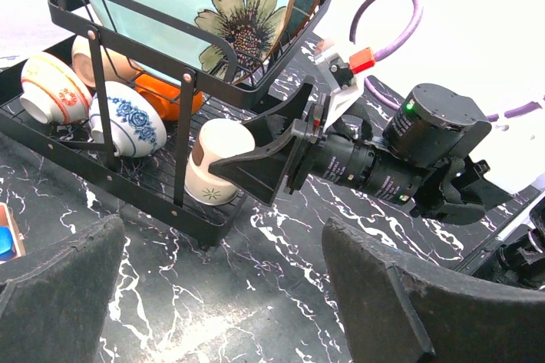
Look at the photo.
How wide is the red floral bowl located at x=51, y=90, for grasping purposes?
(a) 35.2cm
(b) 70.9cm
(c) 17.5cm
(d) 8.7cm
d
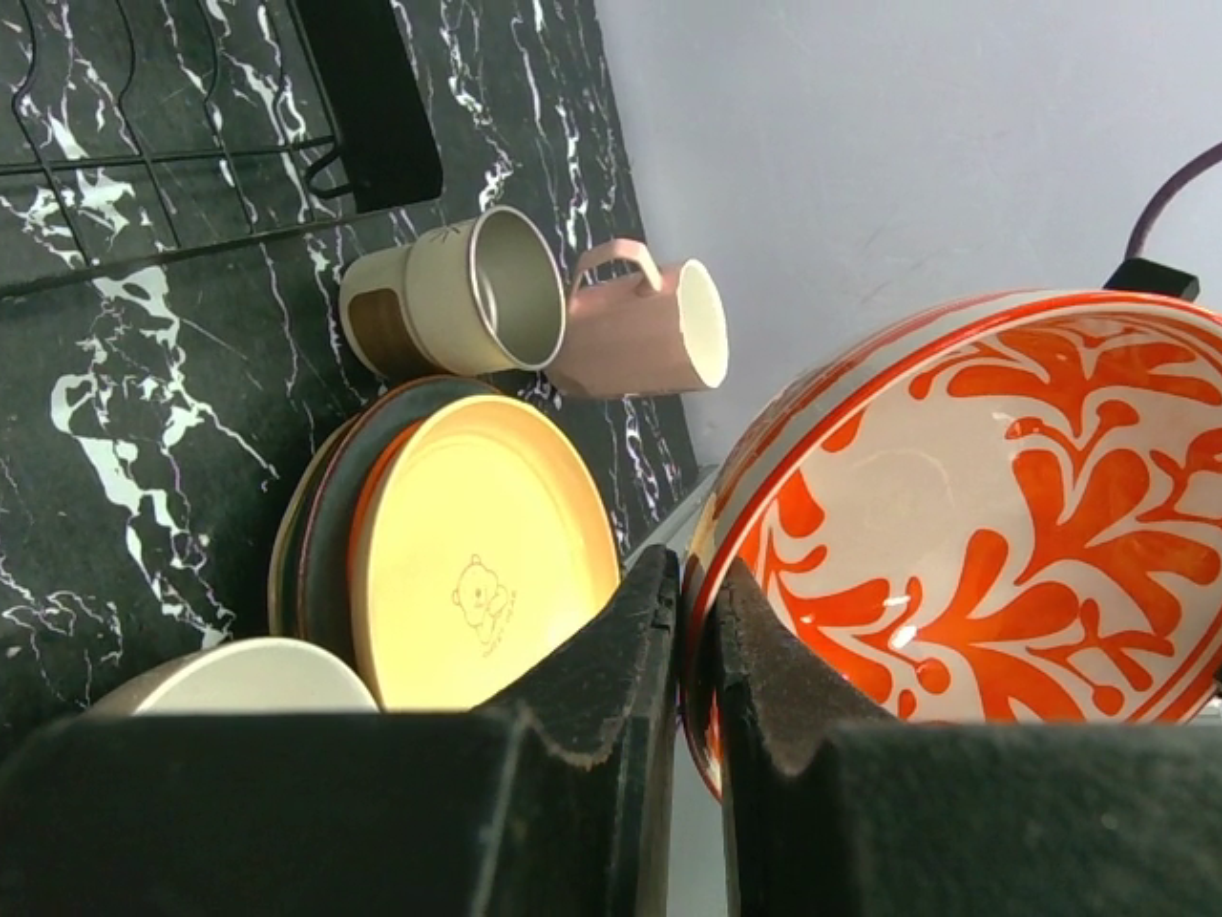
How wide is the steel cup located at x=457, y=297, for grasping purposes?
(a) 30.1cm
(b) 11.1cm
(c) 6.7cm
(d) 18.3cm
c
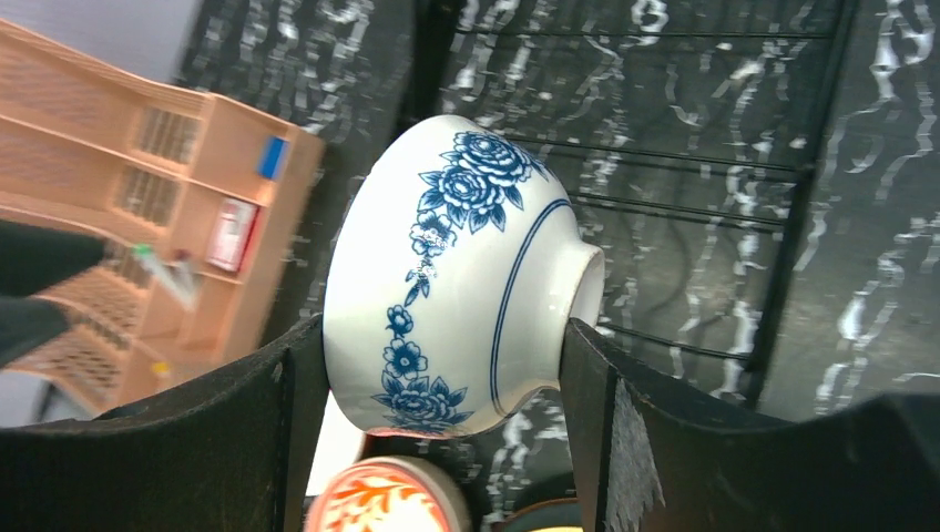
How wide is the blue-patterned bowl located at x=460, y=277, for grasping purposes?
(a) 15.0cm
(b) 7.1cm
b
